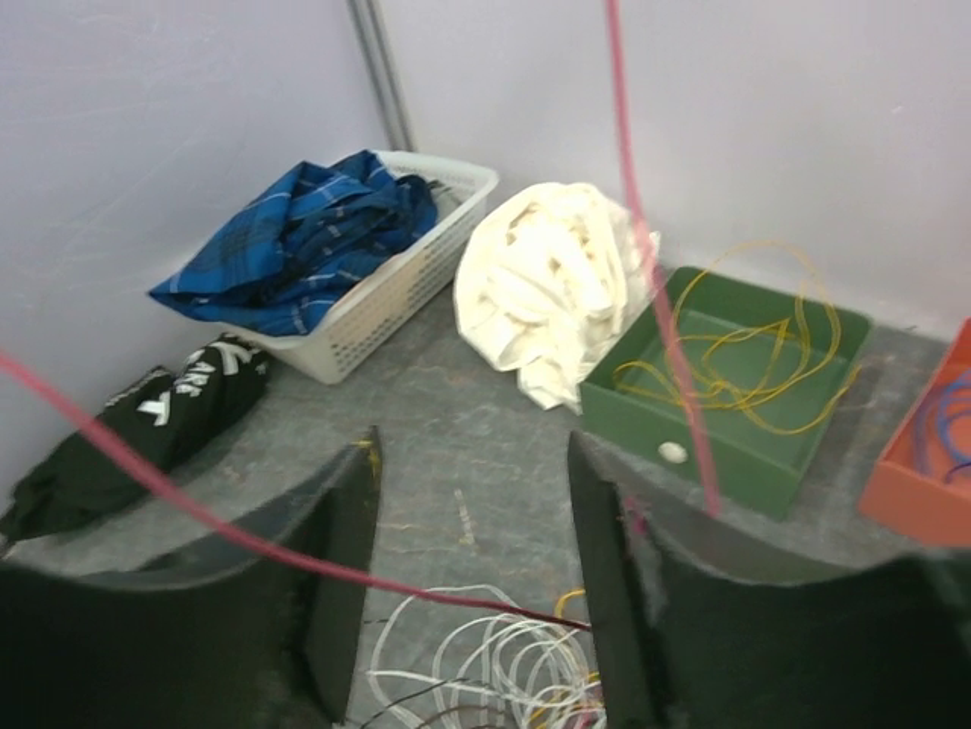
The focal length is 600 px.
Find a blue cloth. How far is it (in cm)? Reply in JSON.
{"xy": [275, 269], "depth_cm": 53.5}
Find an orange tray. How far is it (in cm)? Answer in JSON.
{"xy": [912, 501], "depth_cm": 41.1}
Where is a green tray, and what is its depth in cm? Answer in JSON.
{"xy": [760, 463], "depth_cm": 42.9}
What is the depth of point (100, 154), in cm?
60.2
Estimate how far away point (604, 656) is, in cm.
10.2
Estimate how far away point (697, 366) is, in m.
0.579
